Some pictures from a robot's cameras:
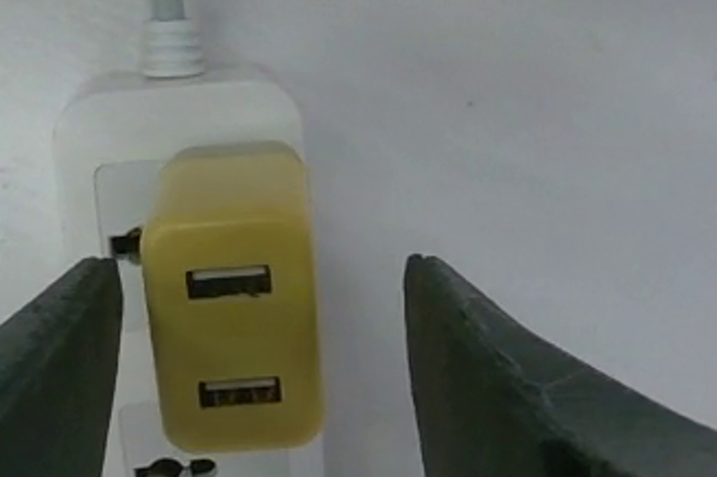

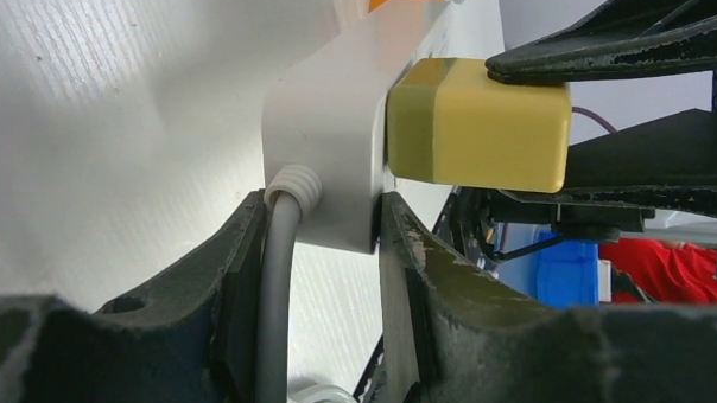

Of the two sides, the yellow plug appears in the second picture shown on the right.
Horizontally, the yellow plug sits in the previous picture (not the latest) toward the left.
